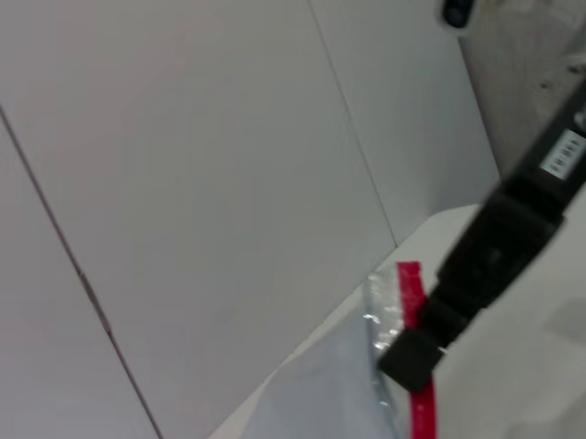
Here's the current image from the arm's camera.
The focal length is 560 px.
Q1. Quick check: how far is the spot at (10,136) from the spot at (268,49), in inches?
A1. 9.7 inches.

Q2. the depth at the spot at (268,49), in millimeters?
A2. 518 millimeters.

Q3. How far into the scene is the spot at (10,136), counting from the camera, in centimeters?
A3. 35.7 centimeters.

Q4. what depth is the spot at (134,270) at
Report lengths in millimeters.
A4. 415 millimeters.

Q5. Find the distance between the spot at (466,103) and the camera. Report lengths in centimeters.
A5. 72.5 centimeters.

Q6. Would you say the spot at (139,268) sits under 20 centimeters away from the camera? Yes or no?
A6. No.

